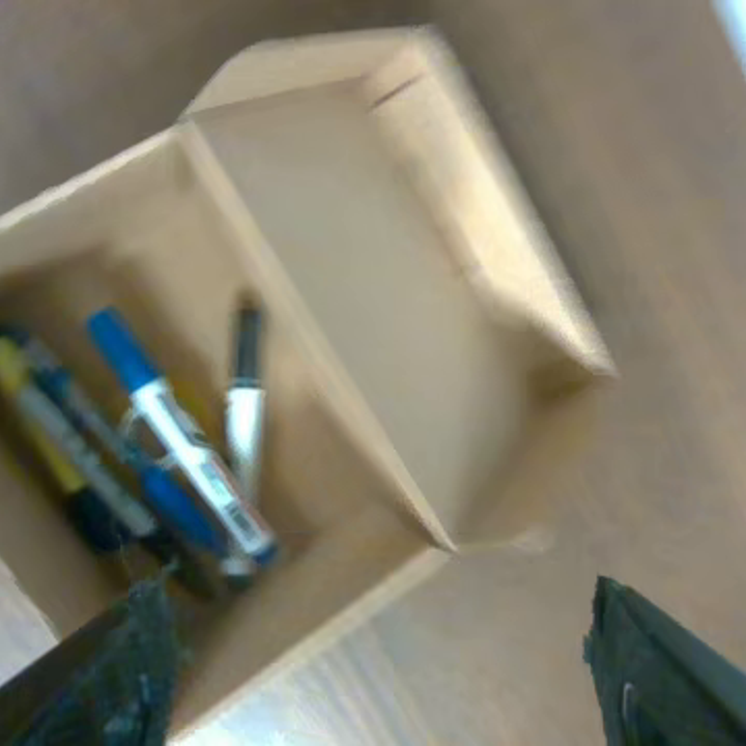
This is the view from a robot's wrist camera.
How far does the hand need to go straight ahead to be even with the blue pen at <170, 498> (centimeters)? About 19.6 centimeters
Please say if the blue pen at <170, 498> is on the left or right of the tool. Left
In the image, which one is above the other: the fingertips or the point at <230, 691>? The fingertips
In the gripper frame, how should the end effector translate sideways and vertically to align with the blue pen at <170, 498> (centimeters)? Left 10.6 centimeters / down 11.9 centimeters
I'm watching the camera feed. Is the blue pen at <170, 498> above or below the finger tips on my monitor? Above
